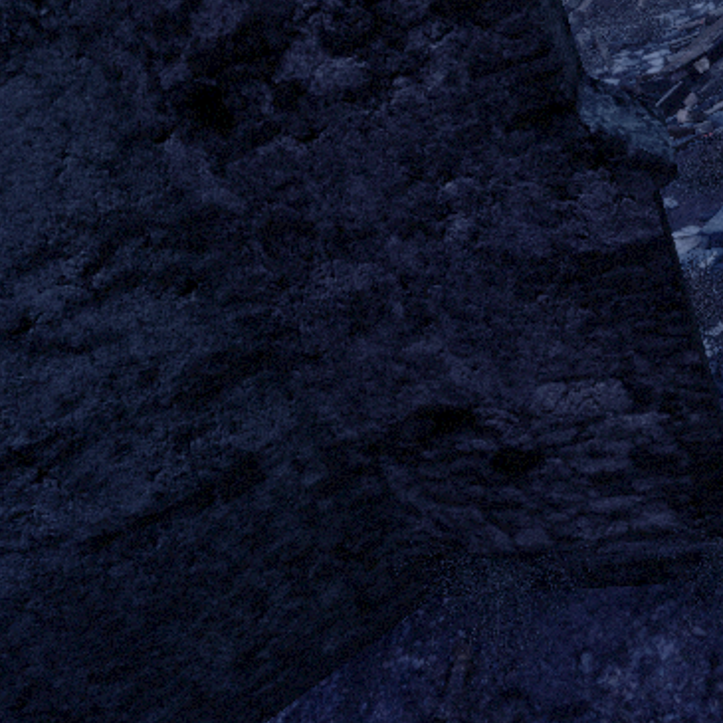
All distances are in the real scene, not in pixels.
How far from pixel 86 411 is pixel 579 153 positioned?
214cm

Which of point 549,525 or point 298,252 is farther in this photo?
point 549,525

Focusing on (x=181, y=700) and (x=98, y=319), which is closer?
(x=98, y=319)

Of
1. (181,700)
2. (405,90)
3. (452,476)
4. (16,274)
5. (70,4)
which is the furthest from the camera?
(181,700)

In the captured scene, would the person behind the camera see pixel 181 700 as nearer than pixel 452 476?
No

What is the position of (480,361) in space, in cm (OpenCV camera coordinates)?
(50, -1, 263)

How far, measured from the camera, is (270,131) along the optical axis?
225 centimetres

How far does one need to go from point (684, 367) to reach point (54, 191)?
245 centimetres

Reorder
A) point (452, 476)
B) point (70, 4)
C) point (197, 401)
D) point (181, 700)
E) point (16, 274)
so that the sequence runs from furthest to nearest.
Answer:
point (181, 700)
point (452, 476)
point (197, 401)
point (16, 274)
point (70, 4)

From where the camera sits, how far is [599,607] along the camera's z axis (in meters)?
3.28

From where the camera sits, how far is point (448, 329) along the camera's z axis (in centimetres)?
257

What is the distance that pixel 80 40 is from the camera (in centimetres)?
222

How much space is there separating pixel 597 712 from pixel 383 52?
2.89 metres

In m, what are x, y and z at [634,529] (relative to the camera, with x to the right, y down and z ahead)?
(1.30, 0.78, 3.00)

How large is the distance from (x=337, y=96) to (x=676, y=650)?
282cm

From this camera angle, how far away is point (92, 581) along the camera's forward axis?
3.09 metres

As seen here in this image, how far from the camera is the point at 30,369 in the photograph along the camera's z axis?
2642 millimetres

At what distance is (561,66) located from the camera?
1.82m

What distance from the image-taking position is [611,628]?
3.17m

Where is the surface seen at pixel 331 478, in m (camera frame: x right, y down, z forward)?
(-0.12, 0.54, 3.27)

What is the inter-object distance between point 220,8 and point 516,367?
172cm

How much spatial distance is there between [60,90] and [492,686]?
3165 millimetres

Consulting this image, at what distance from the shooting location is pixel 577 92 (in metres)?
2.01
